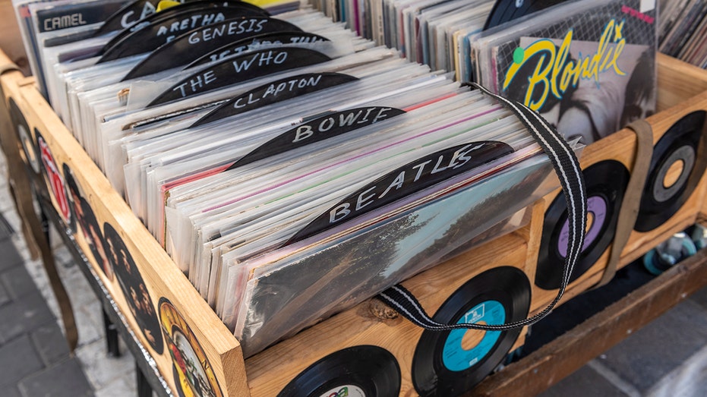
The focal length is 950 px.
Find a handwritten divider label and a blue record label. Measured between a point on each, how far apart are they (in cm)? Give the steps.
Handwritten divider label: at (405, 184), depth ≈ 89.5 cm
Blue record label: at (483, 347), depth ≈ 110.1 cm
Offset across the image ≈ 21.2 cm
Depth offset = 110.1 - 89.5 = 20.6 cm
Distance = √(offset across the image² + depth offset²) = √(21.2² + 20.6²) = 29.6 cm
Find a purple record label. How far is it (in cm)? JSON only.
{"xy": [594, 227], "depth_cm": 117.6}
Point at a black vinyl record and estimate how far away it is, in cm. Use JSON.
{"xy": [598, 224], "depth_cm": 118.2}
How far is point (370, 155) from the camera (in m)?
0.964
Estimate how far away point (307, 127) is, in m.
0.969
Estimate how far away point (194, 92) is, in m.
1.054
